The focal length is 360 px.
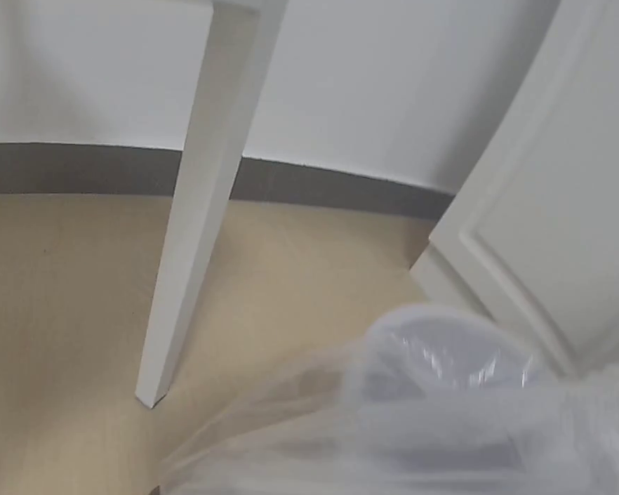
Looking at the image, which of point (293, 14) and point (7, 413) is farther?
point (293, 14)

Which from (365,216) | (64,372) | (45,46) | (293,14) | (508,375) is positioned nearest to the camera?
(508,375)

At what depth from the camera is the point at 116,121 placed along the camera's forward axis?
0.513 meters

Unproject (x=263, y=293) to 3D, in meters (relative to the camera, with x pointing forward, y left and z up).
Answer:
(0.539, 0.067, -0.068)

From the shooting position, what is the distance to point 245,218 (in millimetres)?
682

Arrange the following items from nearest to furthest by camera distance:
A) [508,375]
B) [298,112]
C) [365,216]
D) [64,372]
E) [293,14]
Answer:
[508,375] < [64,372] < [293,14] < [298,112] < [365,216]

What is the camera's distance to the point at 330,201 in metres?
0.859

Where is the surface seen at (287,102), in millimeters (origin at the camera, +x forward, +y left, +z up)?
(649, 30, 261)

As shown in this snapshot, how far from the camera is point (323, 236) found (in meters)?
0.751

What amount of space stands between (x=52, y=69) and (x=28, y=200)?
0.216 m

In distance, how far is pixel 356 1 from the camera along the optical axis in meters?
0.581

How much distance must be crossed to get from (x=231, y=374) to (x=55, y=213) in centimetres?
37.6

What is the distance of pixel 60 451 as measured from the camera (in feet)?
0.786

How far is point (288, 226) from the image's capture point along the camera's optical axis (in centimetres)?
72.3

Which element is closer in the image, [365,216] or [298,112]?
[298,112]

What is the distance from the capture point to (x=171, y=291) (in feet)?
0.773

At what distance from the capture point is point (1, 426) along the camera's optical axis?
0.224m

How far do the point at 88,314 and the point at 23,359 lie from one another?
9.7cm

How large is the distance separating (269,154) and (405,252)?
380 mm

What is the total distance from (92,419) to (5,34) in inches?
20.17

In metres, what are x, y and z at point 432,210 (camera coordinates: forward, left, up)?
(1.070, -0.352, 0.108)

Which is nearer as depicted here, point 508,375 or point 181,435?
point 508,375

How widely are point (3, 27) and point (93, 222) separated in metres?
0.320
